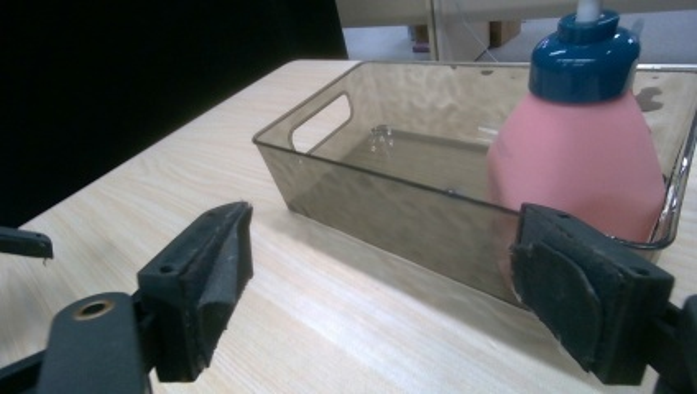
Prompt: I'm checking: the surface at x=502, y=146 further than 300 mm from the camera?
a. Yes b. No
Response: b.

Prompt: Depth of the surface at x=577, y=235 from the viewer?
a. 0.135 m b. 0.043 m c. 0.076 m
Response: c.

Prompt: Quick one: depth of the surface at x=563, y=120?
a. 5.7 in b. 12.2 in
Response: a.

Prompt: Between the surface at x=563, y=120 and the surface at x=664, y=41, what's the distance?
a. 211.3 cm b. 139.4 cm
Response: a.

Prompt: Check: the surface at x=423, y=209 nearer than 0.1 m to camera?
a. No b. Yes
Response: a.

